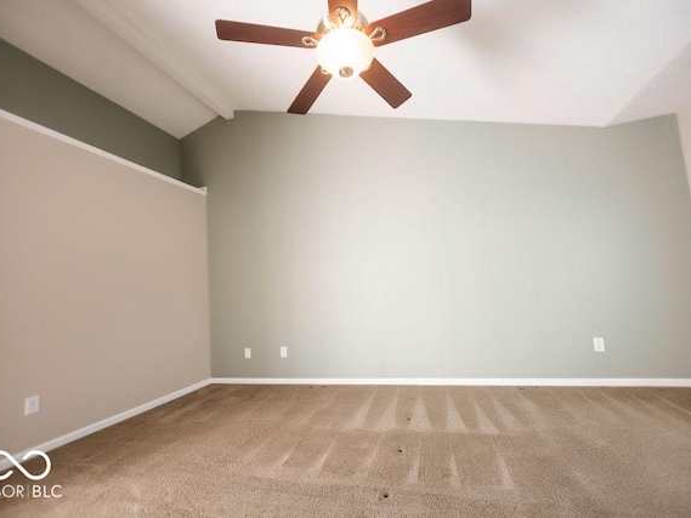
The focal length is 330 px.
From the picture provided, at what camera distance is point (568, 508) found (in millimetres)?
1334

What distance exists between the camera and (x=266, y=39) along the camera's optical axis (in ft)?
5.64

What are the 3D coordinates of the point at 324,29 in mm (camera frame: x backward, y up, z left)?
(-1658, 1138, 104)

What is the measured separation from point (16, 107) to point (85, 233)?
3.63 ft

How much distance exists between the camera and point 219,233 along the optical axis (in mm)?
3756

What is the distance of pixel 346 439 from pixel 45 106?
344 cm

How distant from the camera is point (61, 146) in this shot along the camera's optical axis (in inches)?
89.4

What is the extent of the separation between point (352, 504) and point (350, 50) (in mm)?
1990

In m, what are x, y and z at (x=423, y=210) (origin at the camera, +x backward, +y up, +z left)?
(-3.41, 0.49, -0.78)

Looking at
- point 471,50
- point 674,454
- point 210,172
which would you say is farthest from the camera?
point 210,172

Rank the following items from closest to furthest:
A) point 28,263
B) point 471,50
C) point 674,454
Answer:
point 674,454, point 28,263, point 471,50

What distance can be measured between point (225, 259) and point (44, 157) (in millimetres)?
1809

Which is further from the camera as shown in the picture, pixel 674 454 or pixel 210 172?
pixel 210 172

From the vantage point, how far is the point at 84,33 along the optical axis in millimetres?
2472

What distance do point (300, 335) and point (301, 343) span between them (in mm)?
88

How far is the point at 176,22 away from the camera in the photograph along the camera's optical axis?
8.11 ft

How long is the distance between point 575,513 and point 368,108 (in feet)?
10.9

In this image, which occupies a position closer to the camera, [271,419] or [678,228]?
[271,419]

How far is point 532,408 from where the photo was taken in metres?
2.51

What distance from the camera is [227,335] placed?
3.62m

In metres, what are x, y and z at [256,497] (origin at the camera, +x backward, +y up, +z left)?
(-1.47, -1.06, 0.39)

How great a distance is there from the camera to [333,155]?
3.60 m
